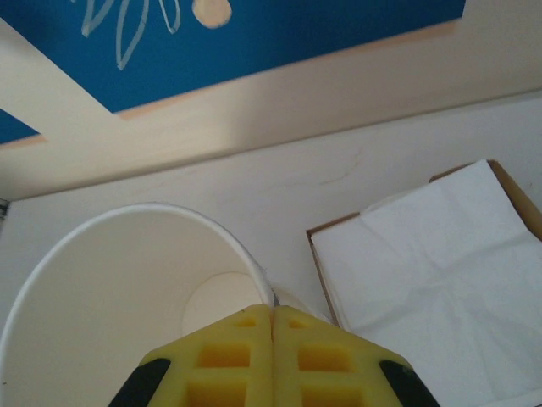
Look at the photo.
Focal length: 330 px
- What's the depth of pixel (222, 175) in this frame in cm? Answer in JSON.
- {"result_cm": 49.7}
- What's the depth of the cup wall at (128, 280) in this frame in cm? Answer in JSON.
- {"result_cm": 13.2}
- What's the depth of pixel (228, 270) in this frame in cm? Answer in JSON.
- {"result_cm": 15.5}
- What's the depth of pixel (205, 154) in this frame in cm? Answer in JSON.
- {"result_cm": 52.4}
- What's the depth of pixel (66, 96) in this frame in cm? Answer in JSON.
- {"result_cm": 40.2}
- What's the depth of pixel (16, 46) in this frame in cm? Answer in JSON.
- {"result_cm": 33.8}
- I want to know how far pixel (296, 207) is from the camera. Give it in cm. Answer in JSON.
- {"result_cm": 44.1}
